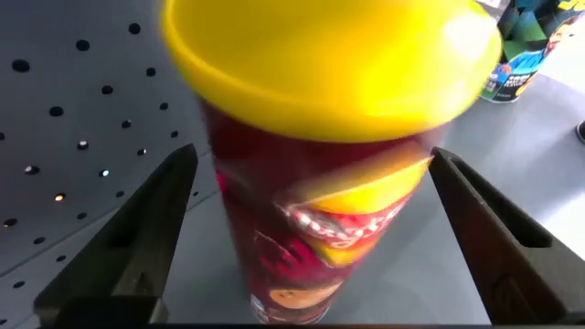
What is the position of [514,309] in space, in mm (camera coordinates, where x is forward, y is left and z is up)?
(78, -59, -37)

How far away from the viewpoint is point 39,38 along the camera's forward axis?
0.139m

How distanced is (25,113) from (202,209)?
0.146 meters

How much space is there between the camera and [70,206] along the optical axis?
0.193m

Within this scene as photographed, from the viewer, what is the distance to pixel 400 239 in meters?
0.252

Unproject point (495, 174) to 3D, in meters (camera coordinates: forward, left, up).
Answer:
(0.302, -0.210, -0.004)

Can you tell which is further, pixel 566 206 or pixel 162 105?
pixel 566 206

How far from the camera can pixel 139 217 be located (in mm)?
85

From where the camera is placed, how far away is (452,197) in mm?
108

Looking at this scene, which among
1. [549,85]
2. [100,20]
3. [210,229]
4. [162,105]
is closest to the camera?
[100,20]

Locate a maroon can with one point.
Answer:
(319, 238)

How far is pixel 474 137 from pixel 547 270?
312 mm

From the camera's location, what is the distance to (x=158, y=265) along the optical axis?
0.281ft

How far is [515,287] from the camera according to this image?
0.077 metres

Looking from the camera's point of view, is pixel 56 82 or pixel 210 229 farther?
pixel 210 229

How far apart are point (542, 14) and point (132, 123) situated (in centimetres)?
38.4

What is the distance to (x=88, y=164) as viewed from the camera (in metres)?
0.186

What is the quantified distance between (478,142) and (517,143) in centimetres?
4.5
